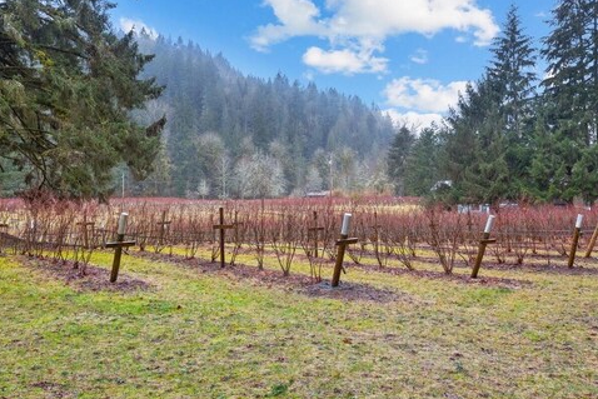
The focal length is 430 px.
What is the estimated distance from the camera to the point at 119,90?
38.8ft

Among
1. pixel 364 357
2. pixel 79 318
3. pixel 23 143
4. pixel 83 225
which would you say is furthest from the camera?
pixel 23 143

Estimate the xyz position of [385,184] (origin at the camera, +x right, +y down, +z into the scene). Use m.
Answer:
(10.96, -1.88, 53.86)

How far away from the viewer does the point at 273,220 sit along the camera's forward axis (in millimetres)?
13195

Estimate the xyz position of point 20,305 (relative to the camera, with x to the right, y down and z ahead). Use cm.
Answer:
(-334, 128, 511)

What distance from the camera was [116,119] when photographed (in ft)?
39.3

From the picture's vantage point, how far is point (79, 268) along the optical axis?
7560 millimetres

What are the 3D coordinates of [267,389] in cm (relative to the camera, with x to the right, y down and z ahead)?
(-22, 133, 296)

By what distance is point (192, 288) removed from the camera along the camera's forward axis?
21.5ft

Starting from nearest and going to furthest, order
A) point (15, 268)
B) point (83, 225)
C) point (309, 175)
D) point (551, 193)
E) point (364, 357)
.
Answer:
point (364, 357) < point (15, 268) < point (83, 225) < point (551, 193) < point (309, 175)

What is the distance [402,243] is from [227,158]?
1908 inches

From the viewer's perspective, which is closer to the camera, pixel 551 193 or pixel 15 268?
pixel 15 268

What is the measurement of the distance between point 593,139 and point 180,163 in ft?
142

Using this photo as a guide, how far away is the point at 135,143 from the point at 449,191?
17.9 m

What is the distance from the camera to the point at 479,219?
13581mm

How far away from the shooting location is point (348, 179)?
211ft

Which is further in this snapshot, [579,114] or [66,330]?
[579,114]

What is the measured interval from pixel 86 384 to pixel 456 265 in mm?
8248

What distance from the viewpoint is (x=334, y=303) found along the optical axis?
5.74 meters

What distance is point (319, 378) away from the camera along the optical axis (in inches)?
124

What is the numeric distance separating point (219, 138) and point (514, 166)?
4593 cm

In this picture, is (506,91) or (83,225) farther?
(506,91)

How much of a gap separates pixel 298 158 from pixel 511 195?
46.8 metres
